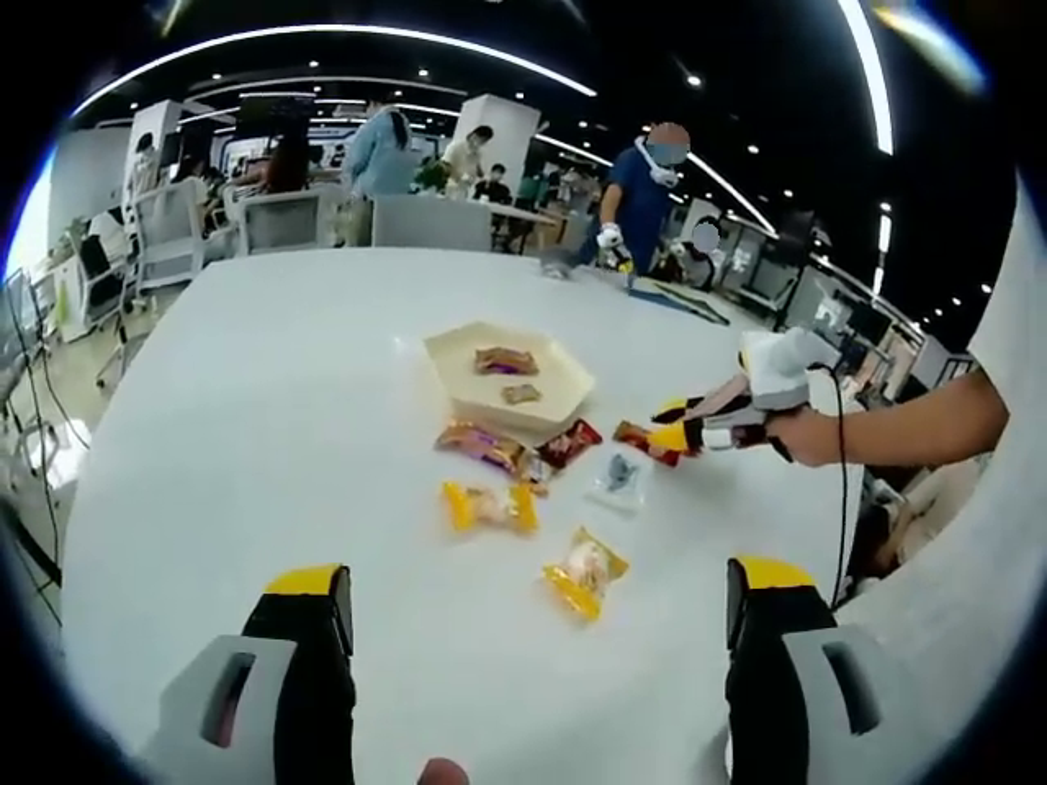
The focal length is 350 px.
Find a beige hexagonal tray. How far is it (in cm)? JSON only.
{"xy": [565, 383], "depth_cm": 45.4}
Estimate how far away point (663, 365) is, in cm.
63.1
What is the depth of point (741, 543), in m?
0.303
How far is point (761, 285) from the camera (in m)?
4.642
